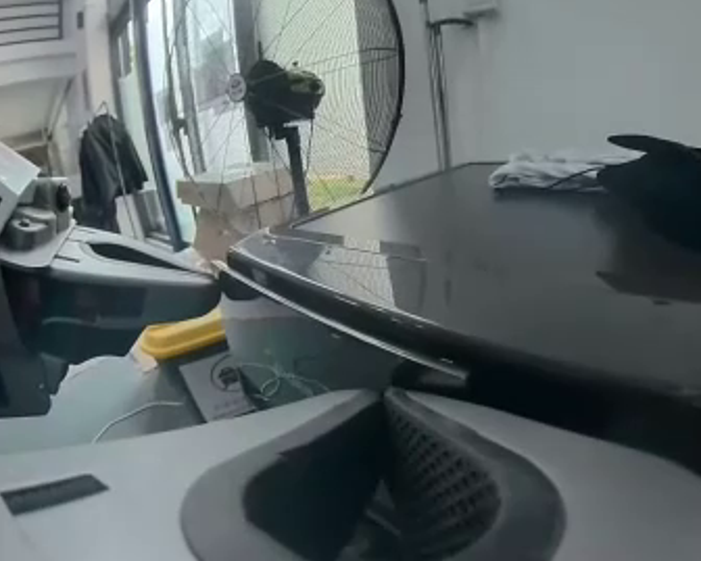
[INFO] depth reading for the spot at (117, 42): 246.4 cm
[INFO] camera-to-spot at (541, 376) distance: 10.1 cm
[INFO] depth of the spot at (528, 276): 12.8 cm
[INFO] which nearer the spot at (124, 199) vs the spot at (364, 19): the spot at (364, 19)
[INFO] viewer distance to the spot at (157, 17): 192.7 cm
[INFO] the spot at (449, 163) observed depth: 75.5 cm
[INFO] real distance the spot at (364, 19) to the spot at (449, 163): 51.9 cm
